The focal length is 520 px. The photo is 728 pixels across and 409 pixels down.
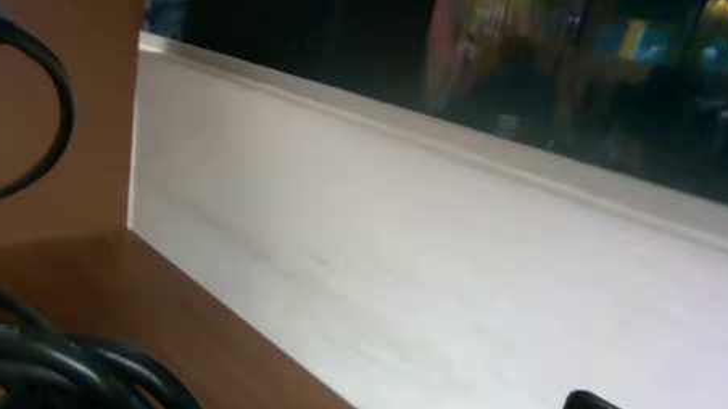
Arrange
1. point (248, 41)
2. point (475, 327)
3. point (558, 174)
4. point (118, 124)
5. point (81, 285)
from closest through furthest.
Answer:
1. point (558, 174)
2. point (475, 327)
3. point (81, 285)
4. point (248, 41)
5. point (118, 124)

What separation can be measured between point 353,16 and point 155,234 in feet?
1.834

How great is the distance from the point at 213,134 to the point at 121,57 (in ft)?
0.894

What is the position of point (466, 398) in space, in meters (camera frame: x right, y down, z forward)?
(0.115, 0.221, 0.597)

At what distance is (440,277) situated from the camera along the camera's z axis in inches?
23.91

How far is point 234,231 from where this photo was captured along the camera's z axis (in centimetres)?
83.5

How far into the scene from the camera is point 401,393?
0.653 m

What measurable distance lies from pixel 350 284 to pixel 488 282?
0.634 ft

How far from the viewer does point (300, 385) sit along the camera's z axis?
71.9 cm

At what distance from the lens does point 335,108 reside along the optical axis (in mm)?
692

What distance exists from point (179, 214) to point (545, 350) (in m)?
0.662

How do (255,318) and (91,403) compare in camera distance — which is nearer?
(91,403)

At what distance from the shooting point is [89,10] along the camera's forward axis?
87.3 centimetres

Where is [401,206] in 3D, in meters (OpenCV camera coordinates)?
(0.043, 0.004, 0.634)

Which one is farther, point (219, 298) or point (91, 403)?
point (219, 298)

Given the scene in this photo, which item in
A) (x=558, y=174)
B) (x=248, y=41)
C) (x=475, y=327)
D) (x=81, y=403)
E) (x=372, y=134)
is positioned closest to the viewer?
(x=81, y=403)

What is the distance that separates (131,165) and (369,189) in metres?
0.601

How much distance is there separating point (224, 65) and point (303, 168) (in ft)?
0.840

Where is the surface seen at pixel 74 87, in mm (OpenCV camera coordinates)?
(-516, -209, 890)

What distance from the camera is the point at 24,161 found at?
858 millimetres

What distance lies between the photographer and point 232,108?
814 millimetres

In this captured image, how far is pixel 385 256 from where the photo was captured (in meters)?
0.652
